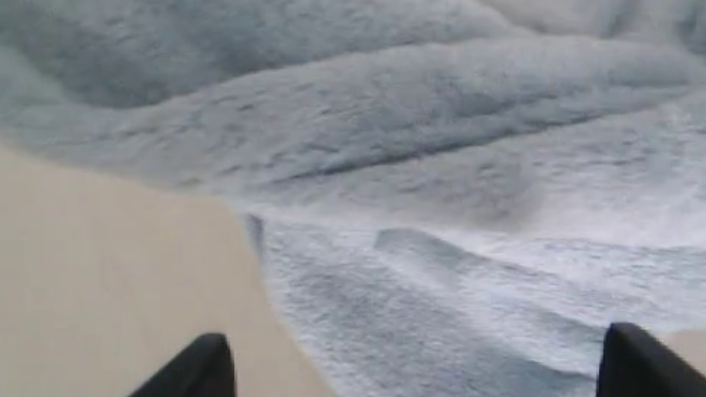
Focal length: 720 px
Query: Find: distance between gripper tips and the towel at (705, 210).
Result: It measures 0.091 metres.
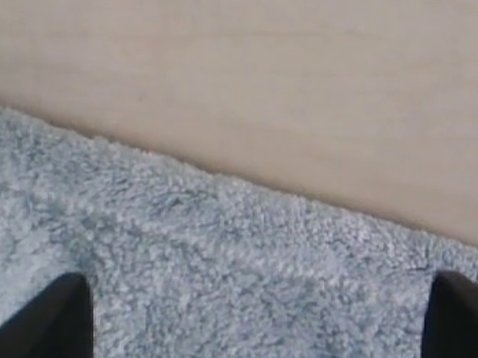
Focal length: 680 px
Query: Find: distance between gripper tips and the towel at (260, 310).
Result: It measures 0.059 metres.
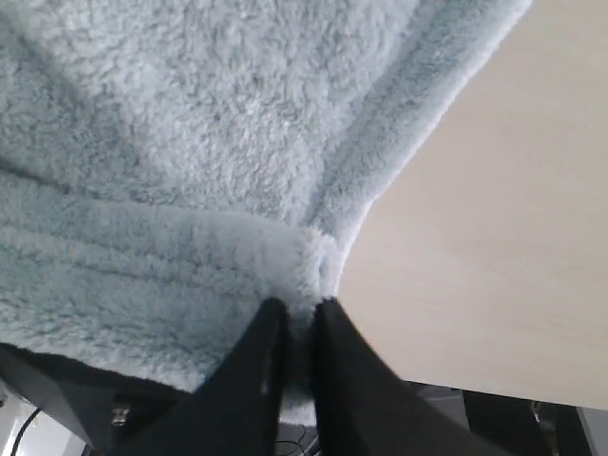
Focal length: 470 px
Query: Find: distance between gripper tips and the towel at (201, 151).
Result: It measures 0.057 metres.
